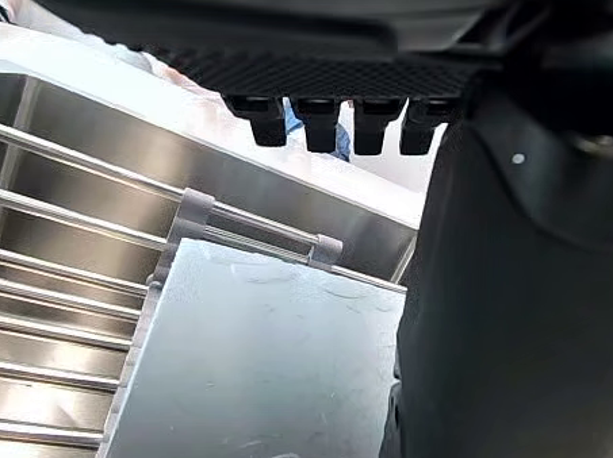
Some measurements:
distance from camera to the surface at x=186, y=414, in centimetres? 10.3 centimetres
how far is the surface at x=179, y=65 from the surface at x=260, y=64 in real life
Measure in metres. 0.015 metres
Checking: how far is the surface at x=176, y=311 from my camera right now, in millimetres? 114 millimetres
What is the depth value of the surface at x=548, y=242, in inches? 1.7 inches
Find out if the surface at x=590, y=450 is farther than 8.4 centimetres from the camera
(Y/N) N
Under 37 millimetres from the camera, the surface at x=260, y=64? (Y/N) N
